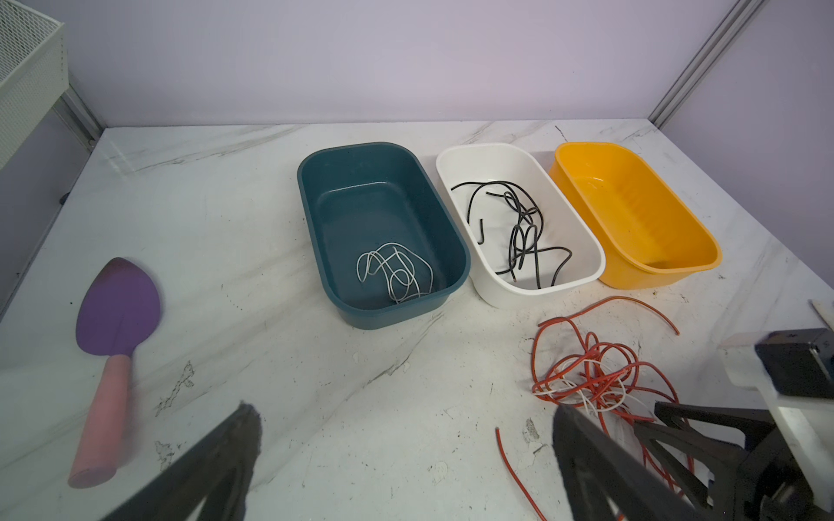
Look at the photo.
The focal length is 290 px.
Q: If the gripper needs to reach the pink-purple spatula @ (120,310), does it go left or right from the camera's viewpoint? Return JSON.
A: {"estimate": "left"}
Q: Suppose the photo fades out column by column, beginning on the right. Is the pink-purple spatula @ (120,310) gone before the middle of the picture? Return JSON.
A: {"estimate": "no"}
